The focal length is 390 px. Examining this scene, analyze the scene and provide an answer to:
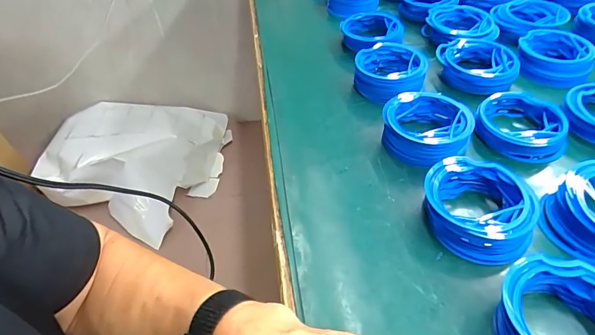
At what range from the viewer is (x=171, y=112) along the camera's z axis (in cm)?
154.2

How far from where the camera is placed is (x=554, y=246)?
0.372m

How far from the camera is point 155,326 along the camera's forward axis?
0.945ft

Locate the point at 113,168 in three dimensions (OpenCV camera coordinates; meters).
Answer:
(-0.631, 0.004, 1.330)

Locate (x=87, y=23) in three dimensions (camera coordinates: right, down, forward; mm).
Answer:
(-768, -527, 1416)

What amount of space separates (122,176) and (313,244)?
1.156m

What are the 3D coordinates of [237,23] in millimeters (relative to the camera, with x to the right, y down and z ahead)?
(-214, -511, 1377)

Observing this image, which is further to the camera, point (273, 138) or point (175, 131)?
point (175, 131)

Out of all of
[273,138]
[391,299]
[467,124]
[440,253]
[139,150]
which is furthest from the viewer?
[139,150]

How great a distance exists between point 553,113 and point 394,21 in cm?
28.4

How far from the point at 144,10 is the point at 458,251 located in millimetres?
1390

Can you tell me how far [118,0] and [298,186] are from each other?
1280 mm

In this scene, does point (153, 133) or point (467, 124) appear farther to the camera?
point (153, 133)

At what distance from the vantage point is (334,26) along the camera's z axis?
720mm

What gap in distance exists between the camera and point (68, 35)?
1434mm

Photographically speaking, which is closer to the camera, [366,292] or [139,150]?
[366,292]

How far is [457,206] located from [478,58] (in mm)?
283

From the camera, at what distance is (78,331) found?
322 mm

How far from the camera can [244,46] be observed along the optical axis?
147.2cm

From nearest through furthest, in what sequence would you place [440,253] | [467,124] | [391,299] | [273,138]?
[391,299]
[440,253]
[467,124]
[273,138]

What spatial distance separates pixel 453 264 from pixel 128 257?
0.292 m

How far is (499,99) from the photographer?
0.496 metres

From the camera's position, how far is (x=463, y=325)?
319 millimetres
